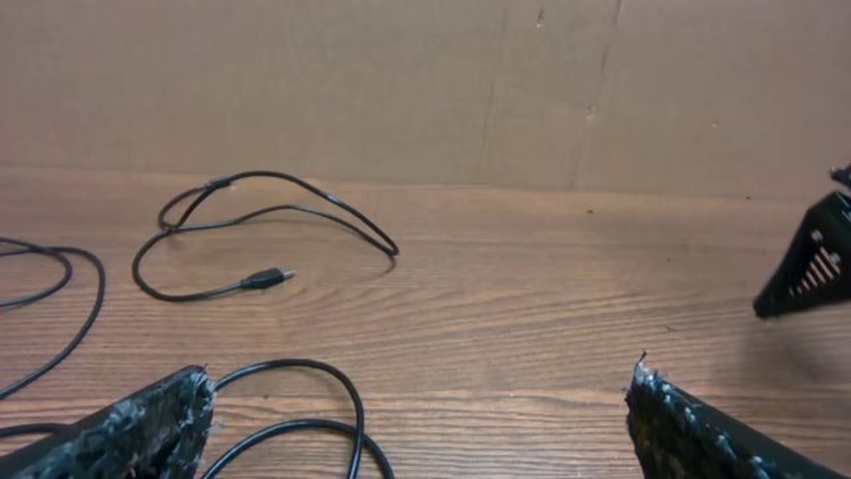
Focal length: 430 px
**Question:** to reach the small plug @ (273, 277) do the jaws go right?
**Answer:** No

**Question:** How far does the hand need to go straight ahead to be even with the small plug @ (273, 277)? (Unit: cm) Roughly is fine. Leave out the unit.
**Answer:** 26

